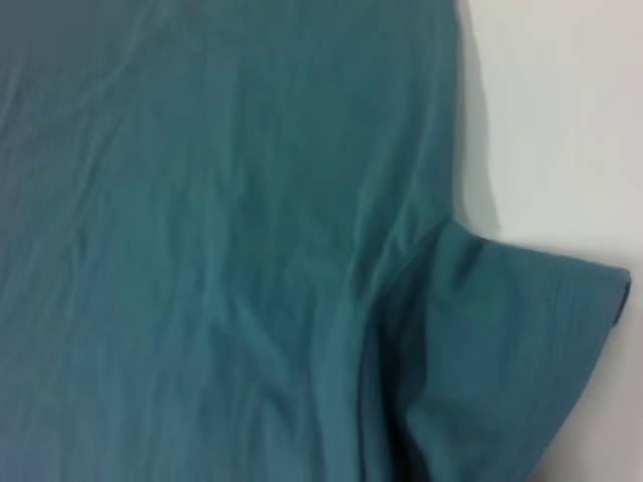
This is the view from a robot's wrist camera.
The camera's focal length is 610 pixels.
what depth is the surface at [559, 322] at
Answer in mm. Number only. 214
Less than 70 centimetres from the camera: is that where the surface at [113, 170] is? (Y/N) Y
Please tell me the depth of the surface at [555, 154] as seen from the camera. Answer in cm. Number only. 24.1
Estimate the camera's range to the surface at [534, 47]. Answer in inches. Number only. 10.5
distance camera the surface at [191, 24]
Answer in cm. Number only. 41.7
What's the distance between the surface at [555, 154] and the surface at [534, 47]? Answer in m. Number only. 0.055
